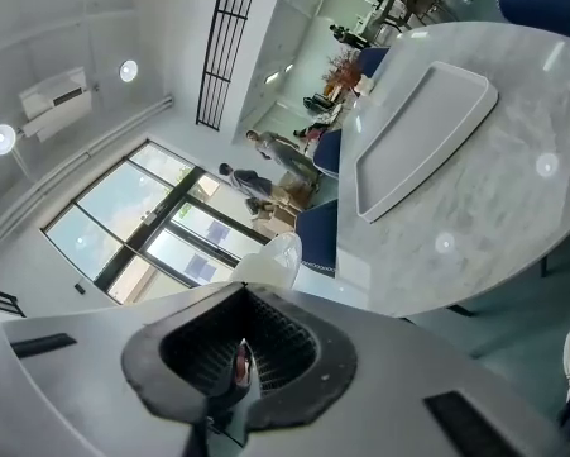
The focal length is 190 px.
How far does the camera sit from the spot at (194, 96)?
I'd estimate 379.3 cm.

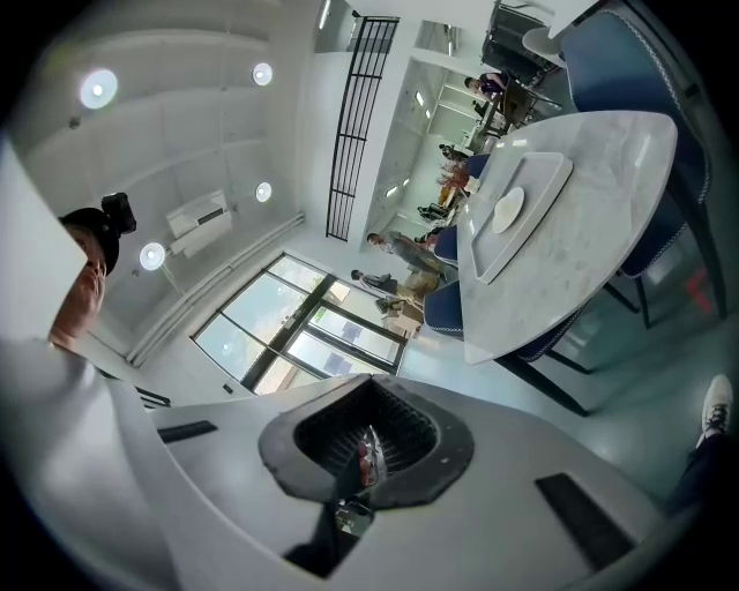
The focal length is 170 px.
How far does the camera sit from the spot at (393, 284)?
I'd estimate 316.5 cm.

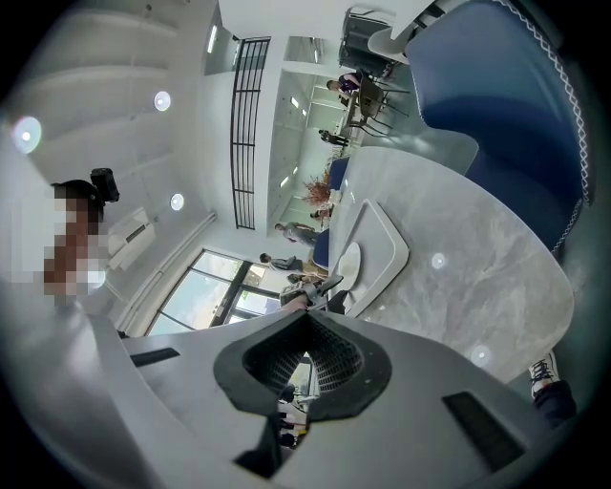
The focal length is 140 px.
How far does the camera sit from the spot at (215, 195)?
I'd estimate 439.7 cm.

